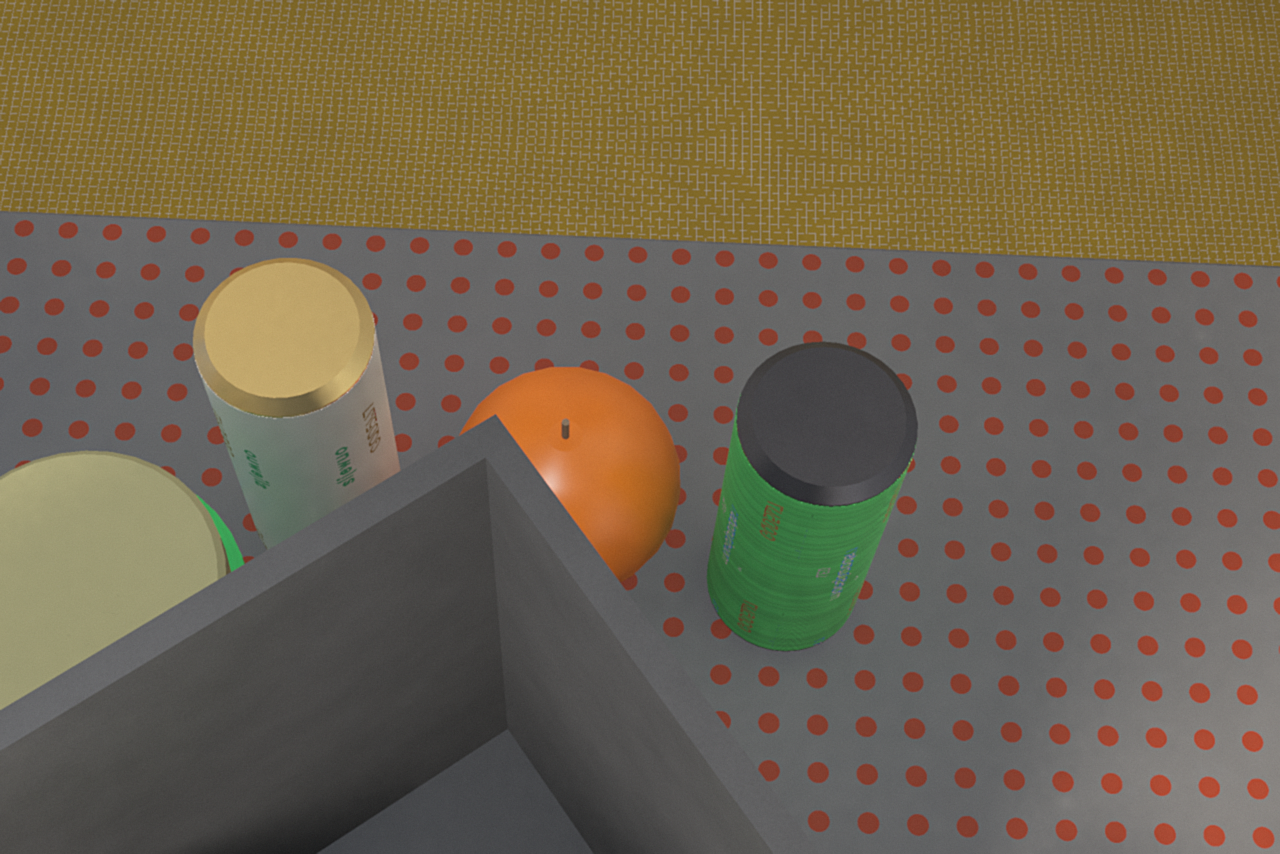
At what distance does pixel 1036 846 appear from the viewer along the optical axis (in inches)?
25.36

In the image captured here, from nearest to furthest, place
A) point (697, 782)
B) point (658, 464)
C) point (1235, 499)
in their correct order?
point (697, 782)
point (658, 464)
point (1235, 499)

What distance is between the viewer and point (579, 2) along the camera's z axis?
1.916 metres

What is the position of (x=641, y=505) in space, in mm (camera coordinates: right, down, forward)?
(0, 25, 628)

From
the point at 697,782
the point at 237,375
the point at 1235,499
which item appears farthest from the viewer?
the point at 1235,499

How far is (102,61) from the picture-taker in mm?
1865

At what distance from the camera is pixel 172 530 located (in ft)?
1.732

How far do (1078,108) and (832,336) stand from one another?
1242mm

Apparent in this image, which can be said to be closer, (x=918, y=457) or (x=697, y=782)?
(x=697, y=782)

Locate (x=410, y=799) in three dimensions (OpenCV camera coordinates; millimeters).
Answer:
(-76, 123, 640)

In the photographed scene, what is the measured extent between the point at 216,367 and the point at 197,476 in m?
0.140

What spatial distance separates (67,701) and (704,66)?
153.0 centimetres

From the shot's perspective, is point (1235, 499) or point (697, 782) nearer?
point (697, 782)

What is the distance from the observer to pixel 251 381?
1.833 ft

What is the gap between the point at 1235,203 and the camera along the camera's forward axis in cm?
184.2

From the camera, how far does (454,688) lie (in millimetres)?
582

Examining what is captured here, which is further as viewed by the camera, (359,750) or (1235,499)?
(1235,499)

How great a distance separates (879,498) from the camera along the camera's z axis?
1.836ft

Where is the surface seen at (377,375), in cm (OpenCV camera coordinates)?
(-7.9, -1.5, 58.4)

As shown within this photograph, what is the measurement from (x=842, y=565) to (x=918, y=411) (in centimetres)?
12.9

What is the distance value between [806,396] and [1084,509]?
17.9cm

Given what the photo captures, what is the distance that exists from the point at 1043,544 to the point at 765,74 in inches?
49.45

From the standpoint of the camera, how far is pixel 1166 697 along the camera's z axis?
66.8cm
